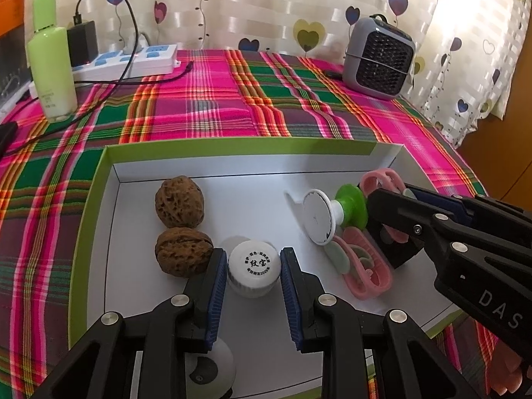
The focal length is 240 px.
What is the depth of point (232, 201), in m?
0.155
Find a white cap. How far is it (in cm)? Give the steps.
Pixel: (254, 263)
Edge pixels: (253, 297), (255, 240)
Span in pixels = sqrt((255 - 253)**2 + (297 - 240)**2) = 57 px
Actual span ~ 2.9 cm
Distance = focal length * actual span / span in pixels = 240 * 2.9 / 57 = 12.2 cm
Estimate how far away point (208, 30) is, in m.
0.359
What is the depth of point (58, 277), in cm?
10.0
